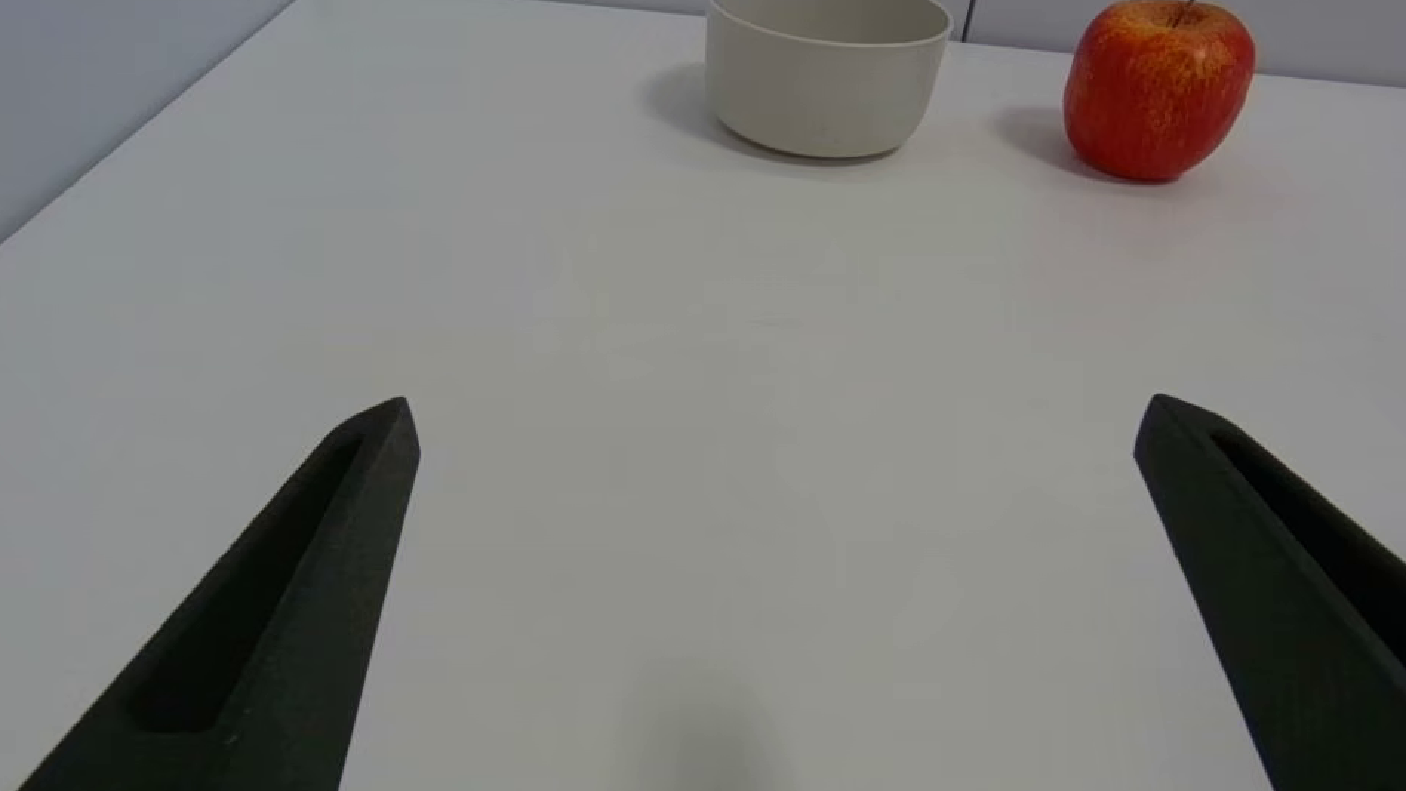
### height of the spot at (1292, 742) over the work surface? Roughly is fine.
About 10cm.

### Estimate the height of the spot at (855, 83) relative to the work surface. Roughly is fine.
About 4cm.

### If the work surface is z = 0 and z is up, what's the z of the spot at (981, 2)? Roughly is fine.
About 2cm.

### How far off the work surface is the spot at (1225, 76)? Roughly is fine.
About 5cm.

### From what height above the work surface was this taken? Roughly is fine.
About 18cm.

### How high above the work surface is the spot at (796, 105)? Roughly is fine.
About 3cm.

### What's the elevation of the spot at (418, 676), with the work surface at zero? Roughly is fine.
About 0cm.

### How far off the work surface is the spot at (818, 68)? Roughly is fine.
About 5cm.

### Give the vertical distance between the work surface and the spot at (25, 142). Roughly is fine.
About 2cm.

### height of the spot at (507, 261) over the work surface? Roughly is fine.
About 0cm.

